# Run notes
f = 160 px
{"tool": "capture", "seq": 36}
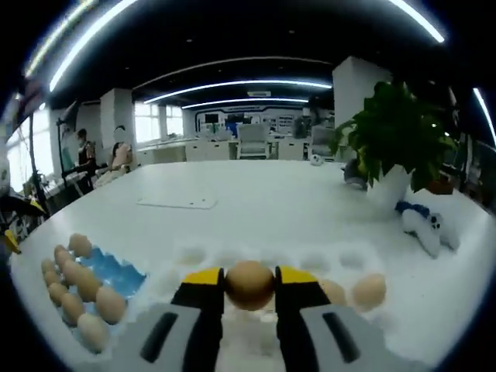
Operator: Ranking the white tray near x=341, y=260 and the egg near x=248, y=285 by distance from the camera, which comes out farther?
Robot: the white tray
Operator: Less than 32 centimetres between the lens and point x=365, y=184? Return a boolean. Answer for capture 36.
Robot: false
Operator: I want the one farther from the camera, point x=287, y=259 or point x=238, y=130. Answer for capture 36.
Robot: point x=238, y=130
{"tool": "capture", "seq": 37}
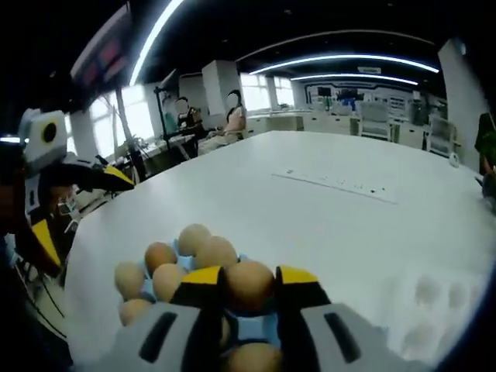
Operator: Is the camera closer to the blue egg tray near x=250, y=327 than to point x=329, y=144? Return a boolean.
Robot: true
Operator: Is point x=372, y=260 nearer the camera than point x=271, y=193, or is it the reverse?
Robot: point x=372, y=260
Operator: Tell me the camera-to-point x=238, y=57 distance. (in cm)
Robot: 339.2 centimetres
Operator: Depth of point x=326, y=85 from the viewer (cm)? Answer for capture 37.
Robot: 499.9 centimetres
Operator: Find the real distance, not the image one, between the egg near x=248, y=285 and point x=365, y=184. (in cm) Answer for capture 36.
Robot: 55.0 centimetres
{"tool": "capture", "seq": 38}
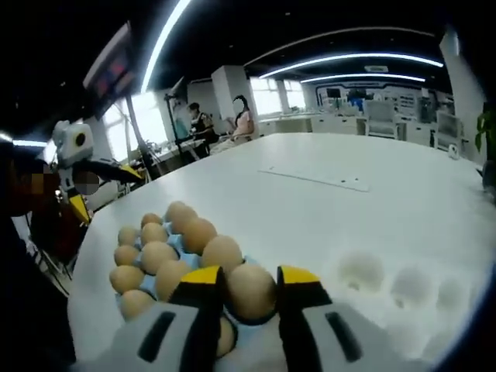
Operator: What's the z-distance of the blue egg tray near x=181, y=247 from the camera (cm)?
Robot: 17.2 centimetres
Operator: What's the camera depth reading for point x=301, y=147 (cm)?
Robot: 59.4 centimetres
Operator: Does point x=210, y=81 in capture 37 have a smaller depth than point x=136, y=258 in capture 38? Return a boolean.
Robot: false
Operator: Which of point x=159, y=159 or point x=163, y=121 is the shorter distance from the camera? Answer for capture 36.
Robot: point x=159, y=159
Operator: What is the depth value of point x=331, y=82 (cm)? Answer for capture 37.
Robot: 480.6 centimetres
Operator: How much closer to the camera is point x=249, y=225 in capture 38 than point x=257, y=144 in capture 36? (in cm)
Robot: 213.8 centimetres
